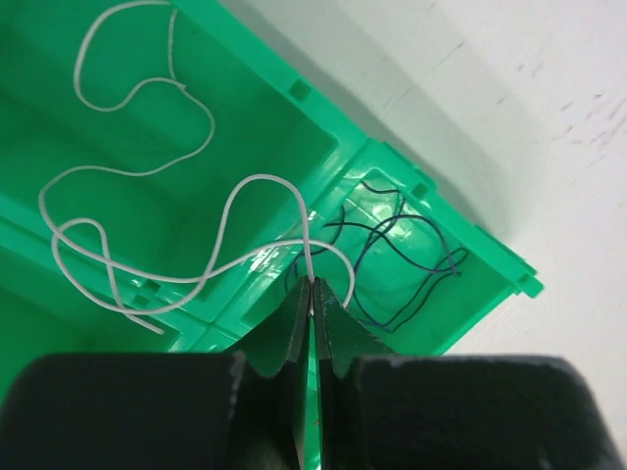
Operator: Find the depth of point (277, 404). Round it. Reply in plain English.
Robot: Roughly 2 inches.
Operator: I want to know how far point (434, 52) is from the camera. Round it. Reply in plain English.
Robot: It's about 9 inches away.
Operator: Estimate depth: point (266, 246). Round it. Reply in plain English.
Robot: Roughly 7 inches.
